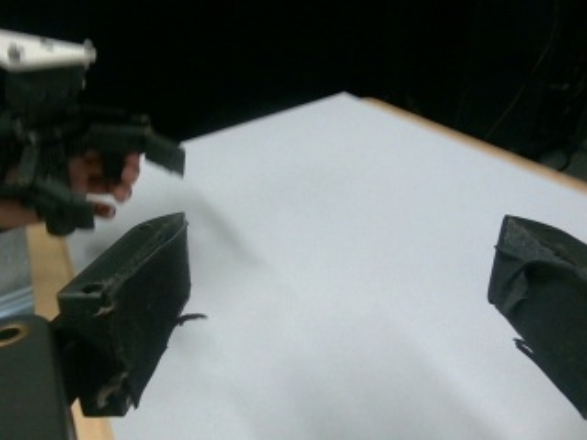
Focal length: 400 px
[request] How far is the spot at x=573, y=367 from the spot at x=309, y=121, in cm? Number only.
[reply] 60.0
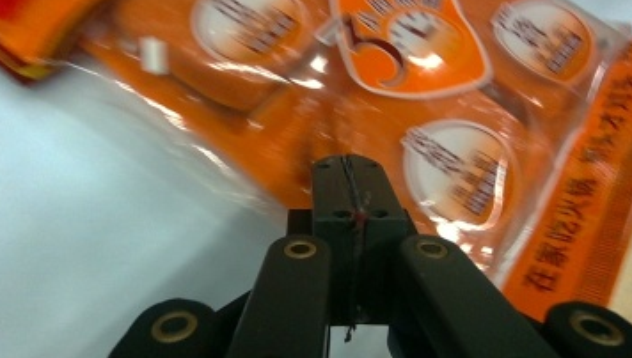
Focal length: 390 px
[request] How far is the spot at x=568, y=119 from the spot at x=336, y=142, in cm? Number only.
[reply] 7.5
